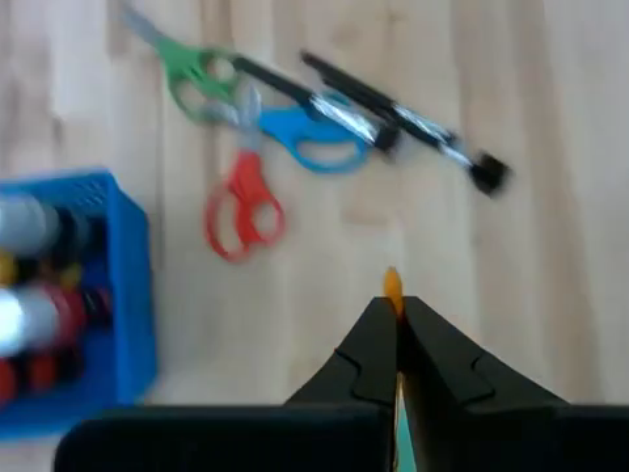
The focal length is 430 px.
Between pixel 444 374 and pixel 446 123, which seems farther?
pixel 446 123

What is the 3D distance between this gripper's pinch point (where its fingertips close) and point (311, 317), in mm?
195

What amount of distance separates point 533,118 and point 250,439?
0.315m

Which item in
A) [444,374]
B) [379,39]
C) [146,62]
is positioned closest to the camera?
[444,374]

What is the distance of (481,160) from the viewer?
11.21 inches

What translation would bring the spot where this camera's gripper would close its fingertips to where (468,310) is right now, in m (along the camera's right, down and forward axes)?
(0.084, 0.031, 0.173)

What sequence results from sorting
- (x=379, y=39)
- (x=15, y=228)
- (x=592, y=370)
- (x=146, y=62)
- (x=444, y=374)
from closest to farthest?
(x=444, y=374), (x=15, y=228), (x=592, y=370), (x=379, y=39), (x=146, y=62)

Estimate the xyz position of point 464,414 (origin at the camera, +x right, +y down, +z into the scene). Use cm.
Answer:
(2.0, 2.4, 5.6)

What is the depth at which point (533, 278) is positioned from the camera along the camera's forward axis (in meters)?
0.275

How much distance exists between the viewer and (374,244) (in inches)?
11.66

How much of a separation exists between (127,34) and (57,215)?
16.6 centimetres

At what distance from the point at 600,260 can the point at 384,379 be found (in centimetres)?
27.6

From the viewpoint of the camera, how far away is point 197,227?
0.318m

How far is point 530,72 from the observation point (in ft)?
0.954

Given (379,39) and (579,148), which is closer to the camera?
(579,148)

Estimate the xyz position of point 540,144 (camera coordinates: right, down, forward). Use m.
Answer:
(0.159, -0.064, 0.284)

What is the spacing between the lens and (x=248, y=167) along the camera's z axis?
30.6 cm

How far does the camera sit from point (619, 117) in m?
0.277

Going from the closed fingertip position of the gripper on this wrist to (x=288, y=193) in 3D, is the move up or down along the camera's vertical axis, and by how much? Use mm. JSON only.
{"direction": "up", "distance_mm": 51}

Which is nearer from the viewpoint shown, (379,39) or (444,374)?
(444,374)

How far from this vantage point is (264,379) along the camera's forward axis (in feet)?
0.979

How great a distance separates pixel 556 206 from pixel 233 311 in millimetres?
237

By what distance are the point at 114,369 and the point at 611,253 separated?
0.356 meters

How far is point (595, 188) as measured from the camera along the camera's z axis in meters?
0.275

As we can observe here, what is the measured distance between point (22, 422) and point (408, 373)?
0.274m

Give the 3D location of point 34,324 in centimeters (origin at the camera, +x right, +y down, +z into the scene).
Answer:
(-14.1, 4.5, 22.9)

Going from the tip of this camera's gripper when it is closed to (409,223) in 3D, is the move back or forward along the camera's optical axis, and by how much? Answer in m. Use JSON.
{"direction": "forward", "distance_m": 0.186}
